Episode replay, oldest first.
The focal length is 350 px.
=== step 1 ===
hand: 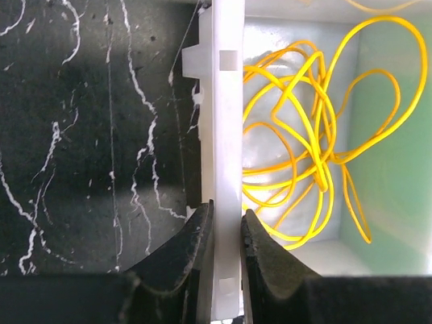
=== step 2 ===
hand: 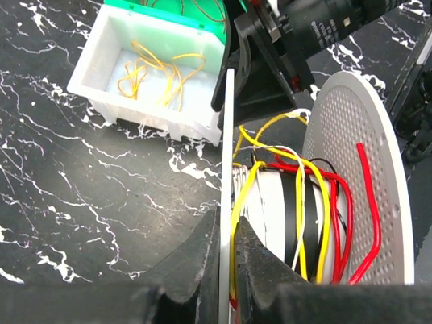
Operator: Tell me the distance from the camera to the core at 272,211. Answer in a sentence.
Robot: I'd estimate 7.1 inches.
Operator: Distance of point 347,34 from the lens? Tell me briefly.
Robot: Somewhere near 11.1 inches.
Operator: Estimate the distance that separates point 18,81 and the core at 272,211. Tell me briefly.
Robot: Just about 17.7 inches.
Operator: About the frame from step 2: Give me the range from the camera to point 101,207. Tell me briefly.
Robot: Somewhere near 17.5 inches.
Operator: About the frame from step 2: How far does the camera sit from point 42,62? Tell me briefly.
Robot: Around 19.5 inches.
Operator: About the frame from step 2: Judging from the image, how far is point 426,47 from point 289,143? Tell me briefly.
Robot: Looks like 10.9 inches.
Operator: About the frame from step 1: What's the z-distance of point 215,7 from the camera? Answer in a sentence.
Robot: It's about 4.6 inches away.
